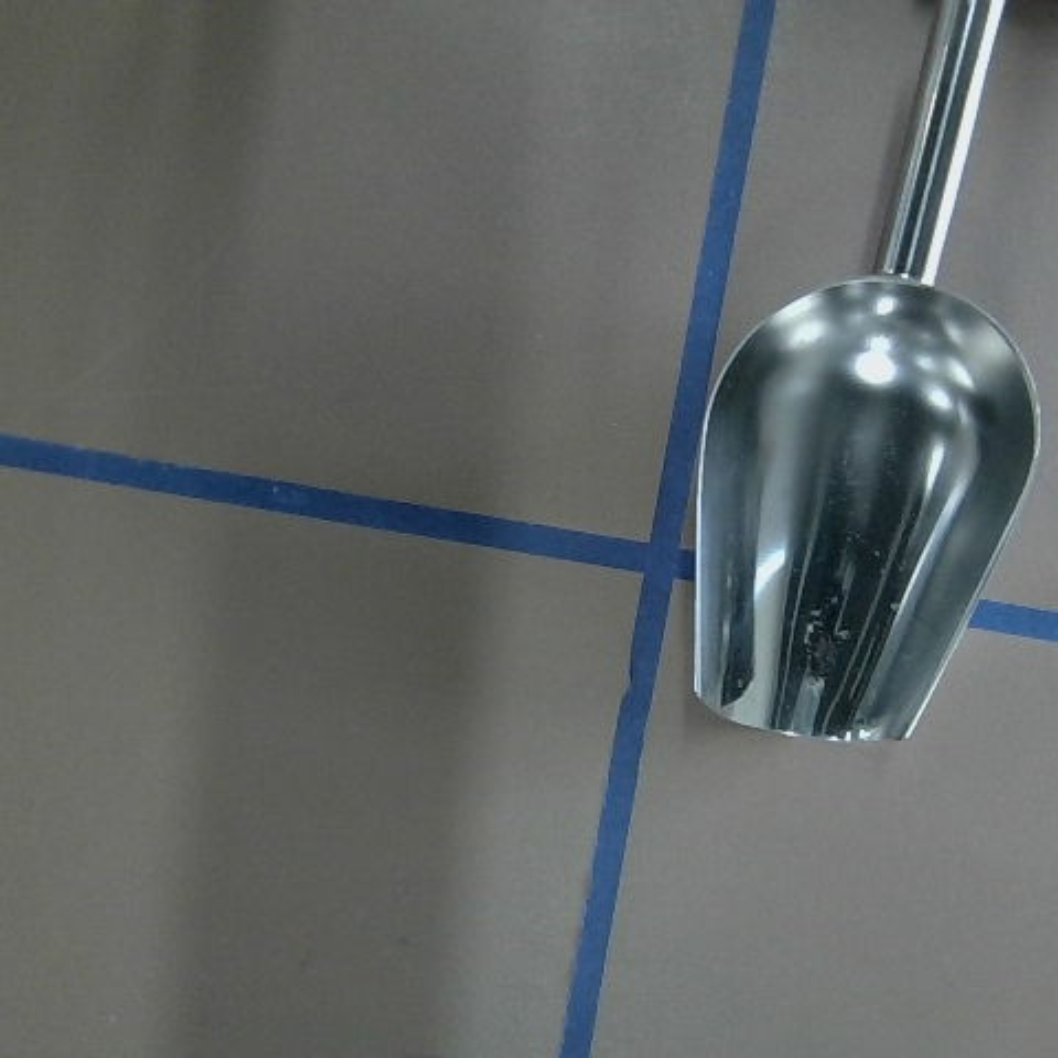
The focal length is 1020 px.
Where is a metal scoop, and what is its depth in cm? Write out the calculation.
Position in the image: (869, 450)
Endpoints: (760, 324), (1036, 416)
Size in pixels = √((1036 - 760)² + (416 - 324)²) = 291 px
True size ≈ 8.4 cm
Depth = focal length · true size / size in pixels = 1020 · 8.4 / 291 = 29.4 cm
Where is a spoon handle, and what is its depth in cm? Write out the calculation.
Position in the image: (922, 181)
Endpoints: (911, 129), (969, 143)
Size in pixels = √((969 - 911)² + (143 - 129)²) = 60 px
True size ≈ 1.6 cm
Depth = focal length · true size / size in pixels = 1020 · 1.6 / 60 = 27.2 cm
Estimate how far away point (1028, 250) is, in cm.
33.5
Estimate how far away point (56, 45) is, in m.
0.318
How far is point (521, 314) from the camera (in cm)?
32.8
